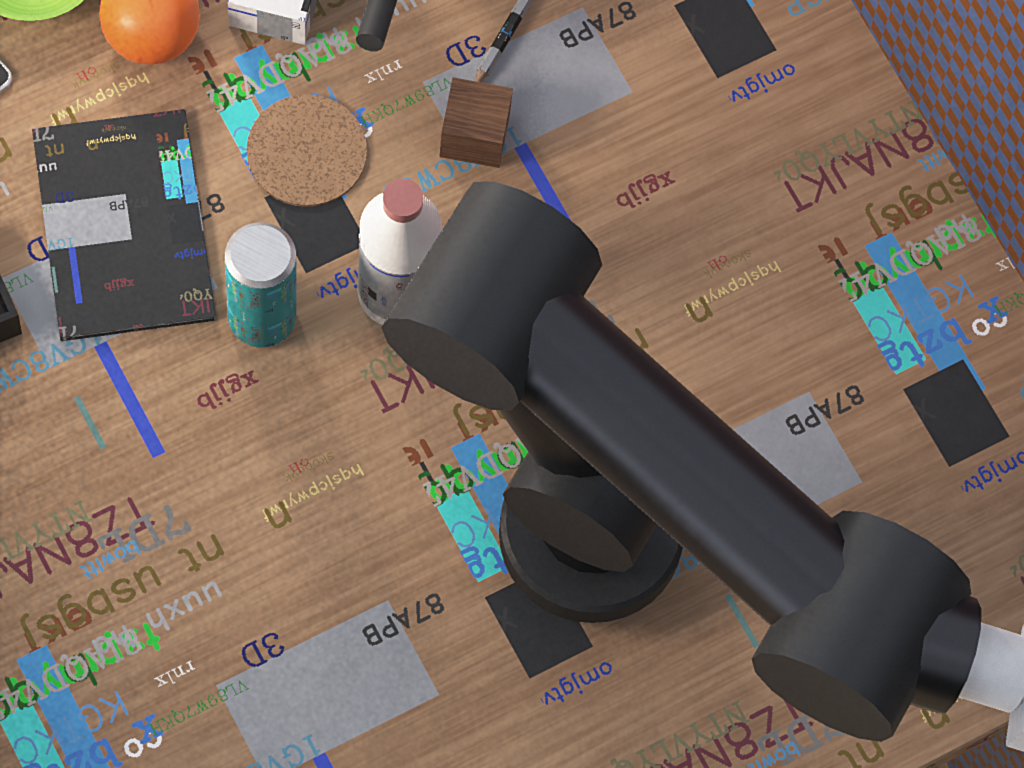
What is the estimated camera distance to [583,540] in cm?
287.6

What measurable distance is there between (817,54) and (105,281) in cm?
60.0

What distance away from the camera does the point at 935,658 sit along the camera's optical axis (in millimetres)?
2668

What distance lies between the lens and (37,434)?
120.38 inches

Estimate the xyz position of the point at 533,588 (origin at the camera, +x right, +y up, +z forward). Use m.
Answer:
(0.016, -0.154, 3.002)

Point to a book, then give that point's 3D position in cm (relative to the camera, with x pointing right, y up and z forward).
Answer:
(123, 225), at (-30.3, 12.4, 311.0)

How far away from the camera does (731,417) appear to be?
10.140 ft

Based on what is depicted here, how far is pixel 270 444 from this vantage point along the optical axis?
3.064 metres

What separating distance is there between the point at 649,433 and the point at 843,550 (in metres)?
0.152

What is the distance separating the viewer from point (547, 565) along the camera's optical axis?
9.860 ft

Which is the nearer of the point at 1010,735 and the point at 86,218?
the point at 1010,735

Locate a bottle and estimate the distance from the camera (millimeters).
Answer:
[393, 244], 2965 millimeters

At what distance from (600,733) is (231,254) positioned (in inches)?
17.85

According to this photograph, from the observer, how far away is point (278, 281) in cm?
297.0

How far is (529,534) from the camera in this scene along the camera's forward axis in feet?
9.885

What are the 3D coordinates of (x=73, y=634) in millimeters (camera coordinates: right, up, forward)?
(-330, -189, 3005)

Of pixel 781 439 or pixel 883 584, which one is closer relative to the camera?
pixel 883 584

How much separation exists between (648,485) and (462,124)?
526 millimetres
